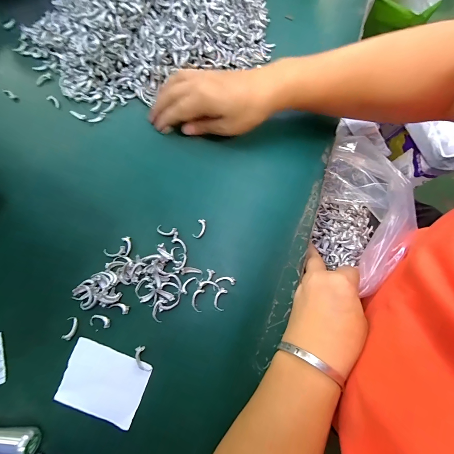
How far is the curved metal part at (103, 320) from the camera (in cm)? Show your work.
Endpoints: (89, 319), (110, 323)
Physical size ≈ 2.0 cm
Size in the image = √((110 − 89)² + (323 − 319)²) = 21 px
Focal length ≈ 250 px
Depth = focal length × physical size / size in the image = 250 × 2.0 / 21 = 23.8 cm
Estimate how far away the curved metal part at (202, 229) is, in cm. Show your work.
Endpoints: (203, 218), (196, 238)
Physical size ≈ 2.3 cm
Size in the image = √((203 − 196)² + (238 − 218)²) = 21 px
Depth = focal length × physical size / size in the image = 250 × 2.3 / 21 = 27.4 cm
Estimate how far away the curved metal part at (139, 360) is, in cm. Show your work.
Endpoints: (139, 345), (148, 371)
Physical size ≈ 2.6 cm
Size in the image = √((148 − 139)² + (371 − 345)²) = 28 px
Depth = focal length × physical size / size in the image = 250 × 2.6 / 28 = 23.2 cm
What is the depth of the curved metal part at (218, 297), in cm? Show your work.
Endpoints: (223, 288), (217, 310)
Physical size ≈ 2.2 cm
Size in the image = √((223 − 217)² + (310 − 288)²) = 23 px
Depth = focal length × physical size / size in the image = 250 × 2.2 / 23 = 23.9 cm
